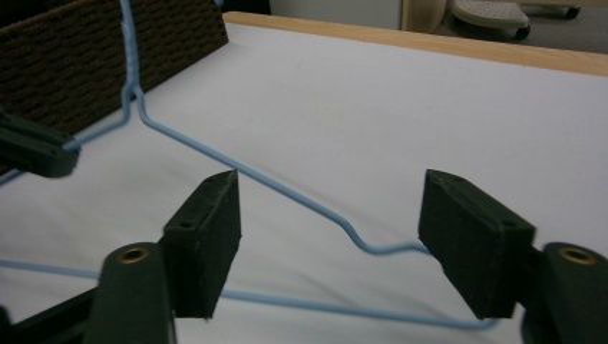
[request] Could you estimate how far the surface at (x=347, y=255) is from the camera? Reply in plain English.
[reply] The distance from the camera to the surface at (x=347, y=255) is 214 millimetres.
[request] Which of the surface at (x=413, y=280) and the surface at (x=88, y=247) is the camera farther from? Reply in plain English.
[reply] Of the surface at (x=413, y=280) and the surface at (x=88, y=247), the one farther from the camera is the surface at (x=88, y=247).
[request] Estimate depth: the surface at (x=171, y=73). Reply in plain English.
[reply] By my estimate, the surface at (x=171, y=73) is 452 millimetres from the camera.
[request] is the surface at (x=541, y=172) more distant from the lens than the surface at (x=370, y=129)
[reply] No
